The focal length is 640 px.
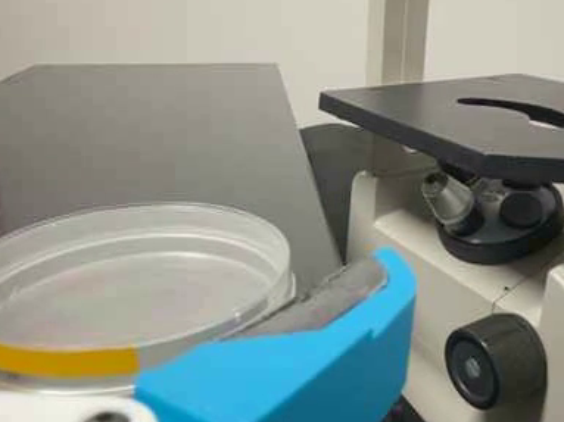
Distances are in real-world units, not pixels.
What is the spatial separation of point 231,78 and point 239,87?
0.139 feet

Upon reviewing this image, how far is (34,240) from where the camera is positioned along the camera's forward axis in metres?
0.223

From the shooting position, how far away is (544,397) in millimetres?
316

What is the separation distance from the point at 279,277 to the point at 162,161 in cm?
17.9

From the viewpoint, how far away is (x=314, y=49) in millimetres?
1062

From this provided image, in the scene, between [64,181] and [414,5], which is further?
[414,5]

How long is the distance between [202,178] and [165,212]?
0.101 metres

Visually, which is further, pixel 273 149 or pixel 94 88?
pixel 94 88

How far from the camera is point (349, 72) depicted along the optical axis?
3.540 feet

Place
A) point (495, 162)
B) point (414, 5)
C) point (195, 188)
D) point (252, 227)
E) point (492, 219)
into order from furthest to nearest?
point (414, 5)
point (492, 219)
point (195, 188)
point (495, 162)
point (252, 227)

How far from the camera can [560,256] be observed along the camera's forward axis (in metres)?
0.354

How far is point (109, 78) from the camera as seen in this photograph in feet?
2.007

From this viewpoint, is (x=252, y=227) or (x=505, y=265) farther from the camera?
(x=505, y=265)

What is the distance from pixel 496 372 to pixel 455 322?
0.075m

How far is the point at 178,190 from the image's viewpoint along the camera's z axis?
324 millimetres

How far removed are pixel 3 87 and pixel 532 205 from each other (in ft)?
1.484

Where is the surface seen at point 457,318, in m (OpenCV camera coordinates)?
(0.103, 0.064, 0.373)

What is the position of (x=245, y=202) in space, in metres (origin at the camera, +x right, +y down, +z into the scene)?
(-0.017, -0.004, 0.306)

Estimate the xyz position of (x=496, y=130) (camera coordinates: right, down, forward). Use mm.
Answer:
(112, -42, 324)

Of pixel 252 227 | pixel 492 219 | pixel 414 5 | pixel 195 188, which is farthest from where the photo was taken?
pixel 414 5

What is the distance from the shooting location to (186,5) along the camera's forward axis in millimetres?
1042

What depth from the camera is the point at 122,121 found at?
0.460m

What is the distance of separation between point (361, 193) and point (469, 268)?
0.367ft
